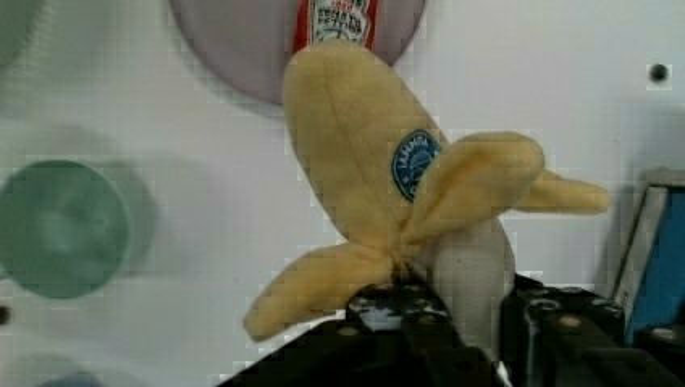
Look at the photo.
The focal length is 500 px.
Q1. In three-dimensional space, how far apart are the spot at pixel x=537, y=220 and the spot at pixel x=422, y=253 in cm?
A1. Around 38.3 cm.

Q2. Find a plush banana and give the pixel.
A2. x=380, y=178

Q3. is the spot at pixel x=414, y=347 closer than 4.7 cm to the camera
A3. Nope.

